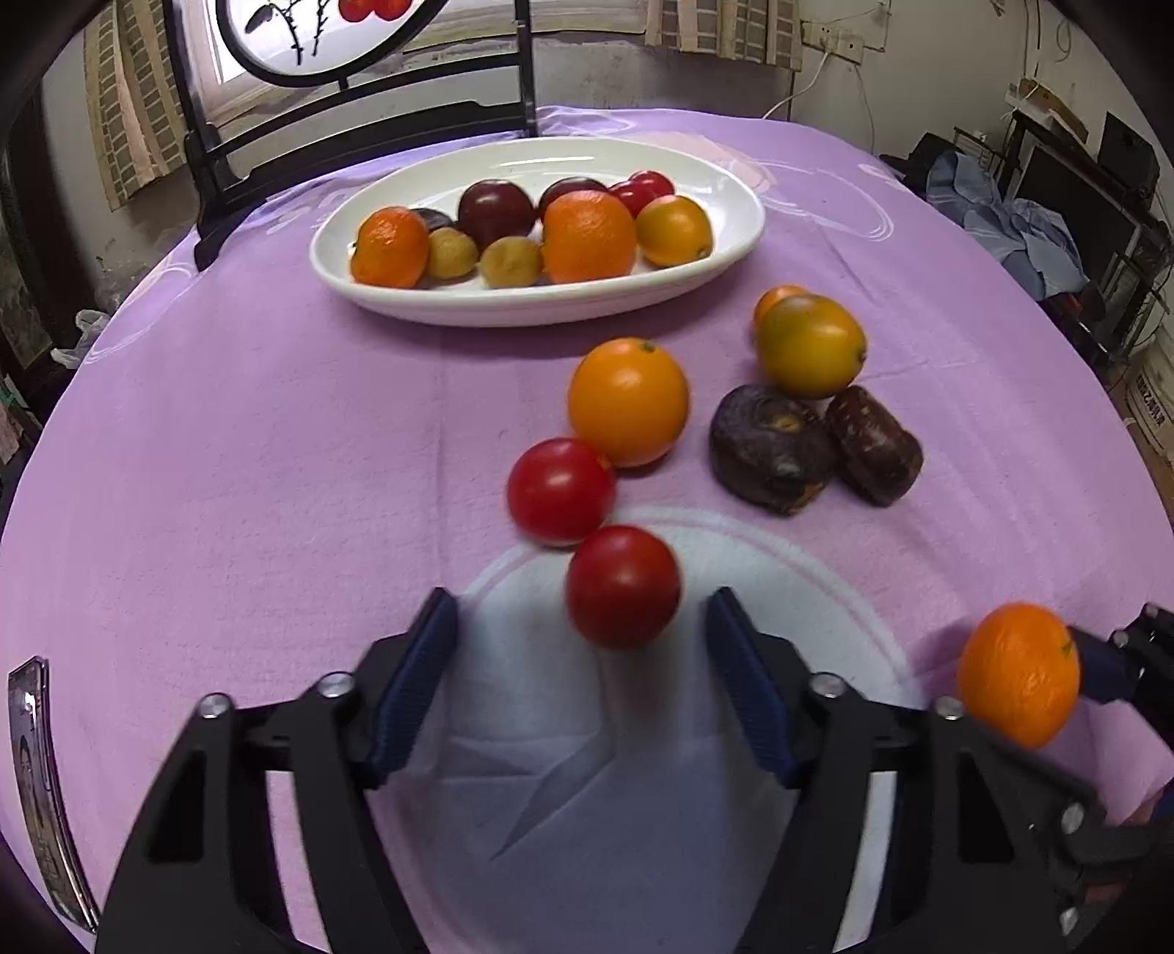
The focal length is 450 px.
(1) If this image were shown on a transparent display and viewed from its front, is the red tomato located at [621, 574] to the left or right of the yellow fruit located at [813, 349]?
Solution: left
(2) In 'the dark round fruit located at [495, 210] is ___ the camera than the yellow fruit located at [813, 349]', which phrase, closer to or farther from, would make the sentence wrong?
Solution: closer to
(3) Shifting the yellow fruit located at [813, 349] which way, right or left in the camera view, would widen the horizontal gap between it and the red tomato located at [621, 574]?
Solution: right
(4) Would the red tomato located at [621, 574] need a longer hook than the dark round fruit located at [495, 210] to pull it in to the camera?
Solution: no
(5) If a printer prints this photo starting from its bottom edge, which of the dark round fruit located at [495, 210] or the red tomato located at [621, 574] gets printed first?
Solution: the red tomato
